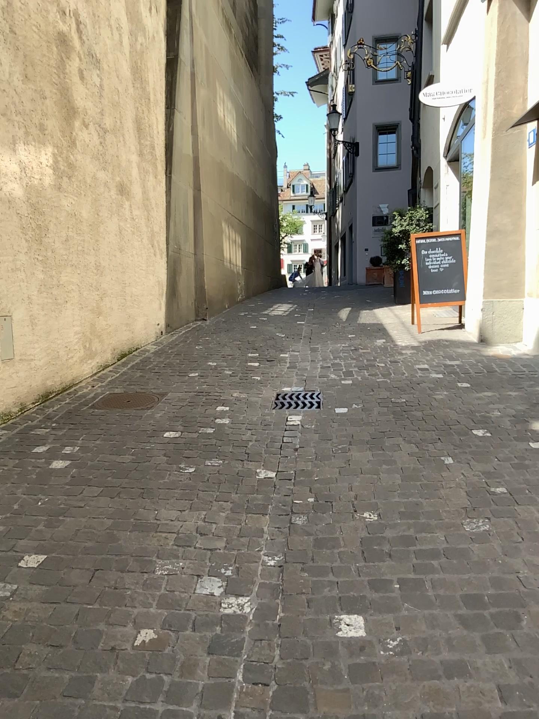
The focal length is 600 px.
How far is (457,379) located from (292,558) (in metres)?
2.95

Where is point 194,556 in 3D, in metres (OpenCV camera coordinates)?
(-0.31, 0.81, 2.44)

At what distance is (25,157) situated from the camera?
430 centimetres

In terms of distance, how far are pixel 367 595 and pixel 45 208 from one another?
3741 mm

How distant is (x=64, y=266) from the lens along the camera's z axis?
485 centimetres

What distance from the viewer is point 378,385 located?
4914mm

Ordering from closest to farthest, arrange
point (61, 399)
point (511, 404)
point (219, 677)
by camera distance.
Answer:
point (219, 677) < point (511, 404) < point (61, 399)

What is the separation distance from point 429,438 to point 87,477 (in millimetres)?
2007

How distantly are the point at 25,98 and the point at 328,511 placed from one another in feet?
12.1

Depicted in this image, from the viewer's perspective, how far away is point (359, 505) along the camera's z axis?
9.33 ft

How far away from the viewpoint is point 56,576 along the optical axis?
230 centimetres

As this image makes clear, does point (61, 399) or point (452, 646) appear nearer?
point (452, 646)

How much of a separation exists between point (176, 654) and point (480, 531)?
1362 millimetres

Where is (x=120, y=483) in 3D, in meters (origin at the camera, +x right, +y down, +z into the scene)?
(-0.78, 0.65, 3.12)

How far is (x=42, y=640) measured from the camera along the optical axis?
6.40 feet

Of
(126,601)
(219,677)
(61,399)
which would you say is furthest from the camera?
(61,399)

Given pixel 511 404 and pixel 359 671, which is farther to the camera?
pixel 511 404

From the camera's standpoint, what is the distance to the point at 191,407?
4.47 meters

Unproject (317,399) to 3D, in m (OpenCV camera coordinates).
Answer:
(0.36, 0.32, 4.62)

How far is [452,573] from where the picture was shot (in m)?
2.26

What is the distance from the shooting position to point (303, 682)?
1.77 m

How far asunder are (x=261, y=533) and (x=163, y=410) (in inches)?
77.7

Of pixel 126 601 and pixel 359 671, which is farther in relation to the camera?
pixel 126 601
